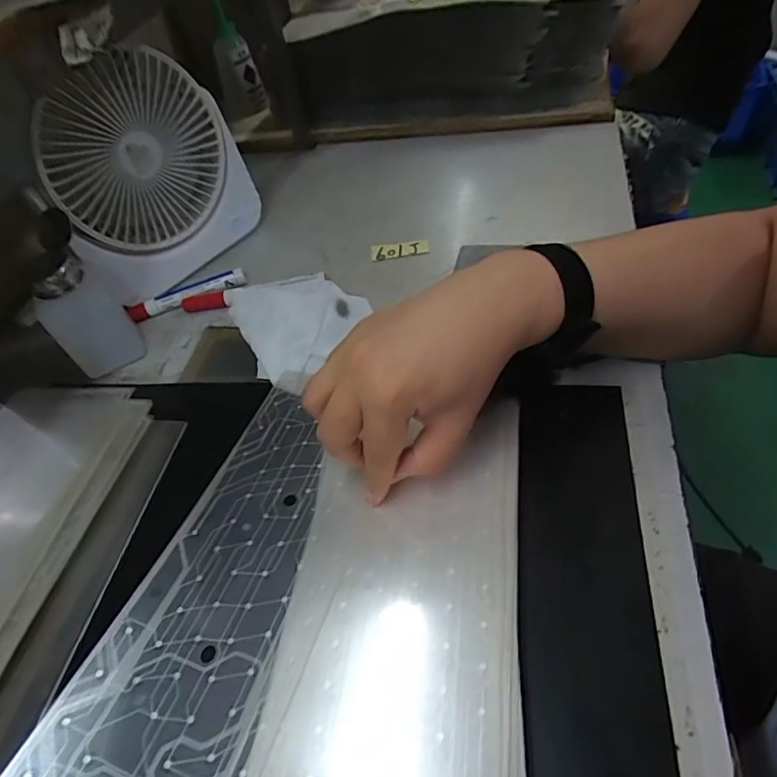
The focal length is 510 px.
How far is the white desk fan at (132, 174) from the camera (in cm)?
46.6
